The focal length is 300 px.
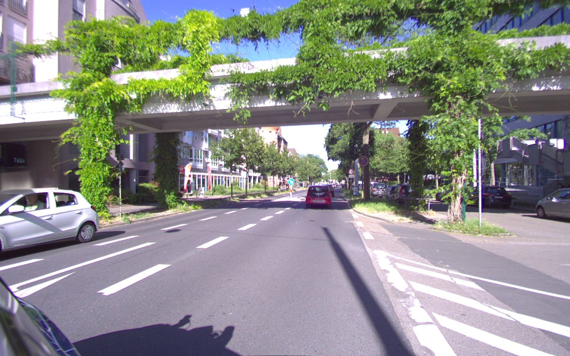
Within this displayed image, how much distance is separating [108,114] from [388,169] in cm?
6697

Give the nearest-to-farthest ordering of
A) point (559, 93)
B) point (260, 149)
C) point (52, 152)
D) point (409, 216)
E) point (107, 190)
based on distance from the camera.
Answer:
point (559, 93)
point (107, 190)
point (409, 216)
point (52, 152)
point (260, 149)

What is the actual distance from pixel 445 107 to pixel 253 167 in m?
25.4

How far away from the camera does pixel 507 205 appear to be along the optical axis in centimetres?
1919

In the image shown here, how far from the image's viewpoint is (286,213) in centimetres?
1729

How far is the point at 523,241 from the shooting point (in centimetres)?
845

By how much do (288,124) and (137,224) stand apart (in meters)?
8.68

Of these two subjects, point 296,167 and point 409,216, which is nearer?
point 409,216

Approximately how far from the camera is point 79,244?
27.3 feet

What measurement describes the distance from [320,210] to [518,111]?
11371 millimetres

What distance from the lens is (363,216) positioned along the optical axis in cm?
1503

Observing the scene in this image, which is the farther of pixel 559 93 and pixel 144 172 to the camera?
pixel 144 172

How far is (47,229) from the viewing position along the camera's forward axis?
6.94m

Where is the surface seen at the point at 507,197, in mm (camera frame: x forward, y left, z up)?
(19396, -14858, -1294)

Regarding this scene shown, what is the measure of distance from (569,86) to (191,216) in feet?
56.7

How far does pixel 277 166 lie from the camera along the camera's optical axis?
46.0m

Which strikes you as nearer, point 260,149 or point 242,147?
point 242,147

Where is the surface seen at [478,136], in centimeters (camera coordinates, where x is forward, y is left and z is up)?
(968, -648, 130)

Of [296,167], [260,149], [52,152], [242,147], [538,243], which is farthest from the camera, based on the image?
[296,167]

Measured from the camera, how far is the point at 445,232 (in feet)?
32.6

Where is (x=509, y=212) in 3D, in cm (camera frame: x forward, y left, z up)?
(1880, -1452, -220)

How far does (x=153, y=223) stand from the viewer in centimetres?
1438

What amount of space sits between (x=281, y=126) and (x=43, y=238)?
1107 cm
